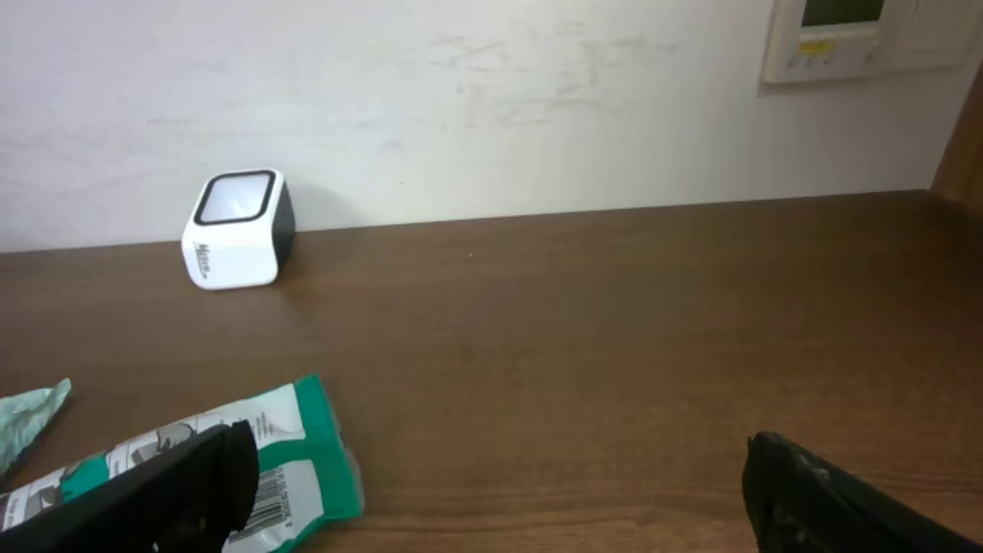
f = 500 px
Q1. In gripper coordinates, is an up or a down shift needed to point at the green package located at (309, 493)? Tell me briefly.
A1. You'd move down.

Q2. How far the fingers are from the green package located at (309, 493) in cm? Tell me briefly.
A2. I estimate 22.0 cm.

